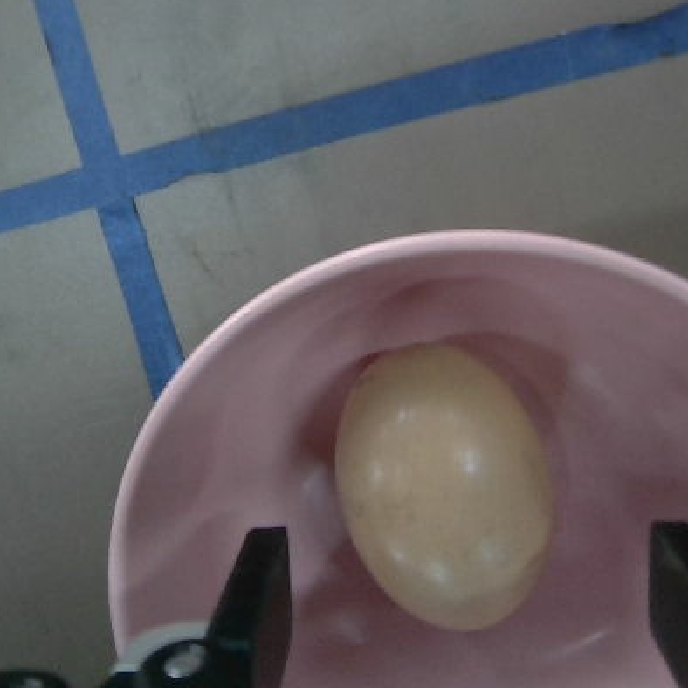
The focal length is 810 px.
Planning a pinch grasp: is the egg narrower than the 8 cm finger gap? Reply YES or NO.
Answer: YES
